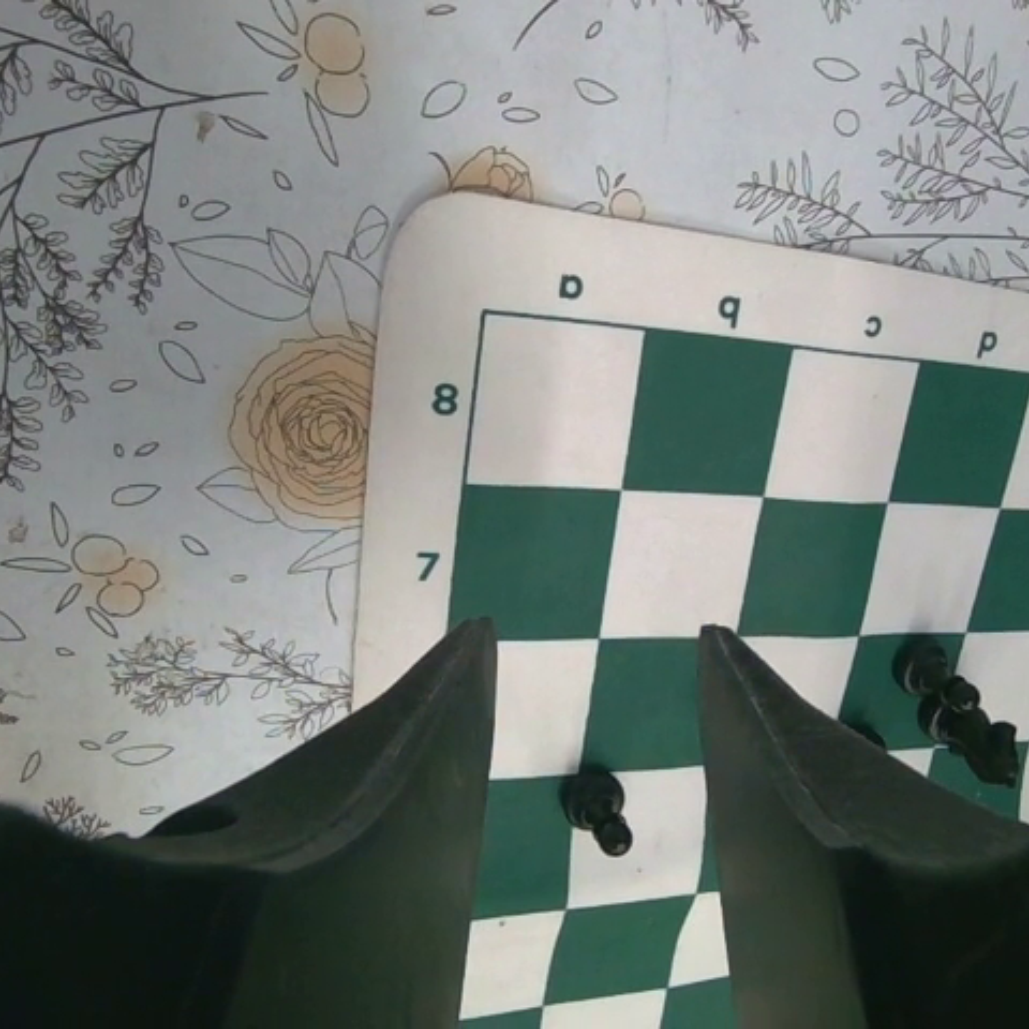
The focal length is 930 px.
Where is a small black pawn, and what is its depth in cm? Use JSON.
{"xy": [592, 798], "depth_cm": 22.6}
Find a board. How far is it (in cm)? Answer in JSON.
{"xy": [819, 451], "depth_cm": 22.6}
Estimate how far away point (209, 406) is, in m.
0.178
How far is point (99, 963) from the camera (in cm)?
3.9
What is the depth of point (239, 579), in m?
0.190
